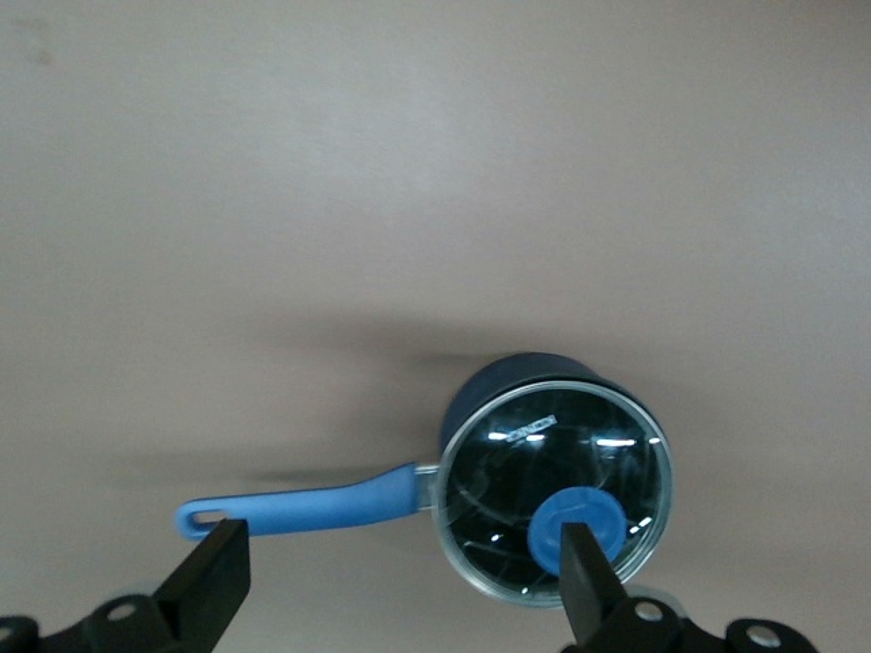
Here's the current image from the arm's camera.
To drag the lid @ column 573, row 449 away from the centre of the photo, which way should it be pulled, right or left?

right

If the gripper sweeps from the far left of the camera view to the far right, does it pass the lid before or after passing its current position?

after

